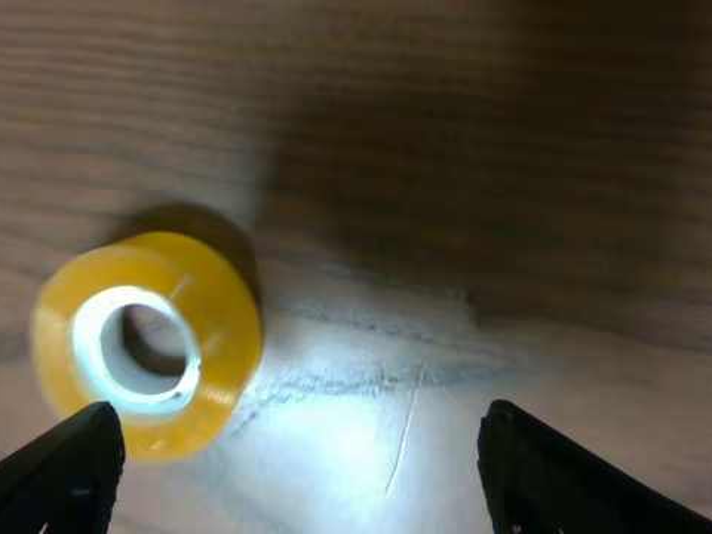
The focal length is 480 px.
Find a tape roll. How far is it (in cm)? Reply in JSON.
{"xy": [159, 272], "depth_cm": 11.3}
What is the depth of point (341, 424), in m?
0.13
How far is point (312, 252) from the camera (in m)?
0.12
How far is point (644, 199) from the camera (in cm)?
10.2
